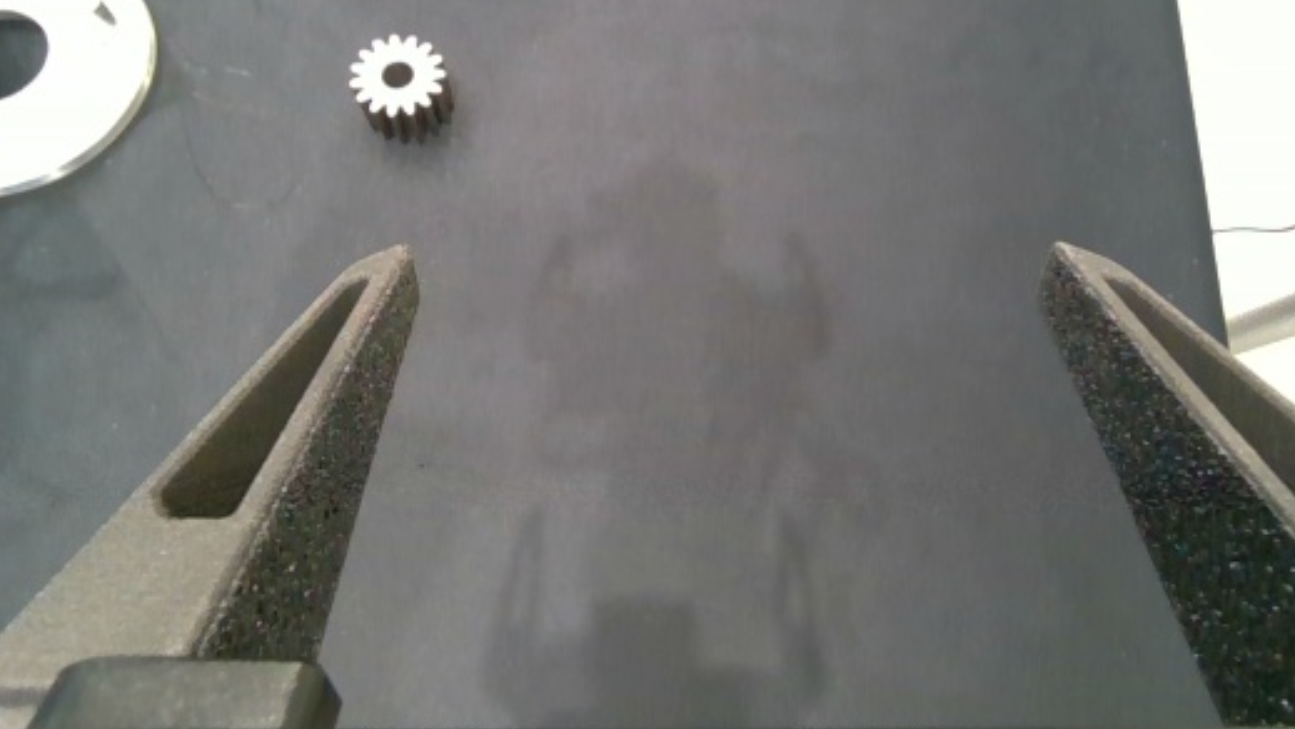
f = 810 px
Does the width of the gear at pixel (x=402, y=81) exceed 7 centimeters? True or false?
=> False
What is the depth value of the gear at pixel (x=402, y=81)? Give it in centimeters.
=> 37.4
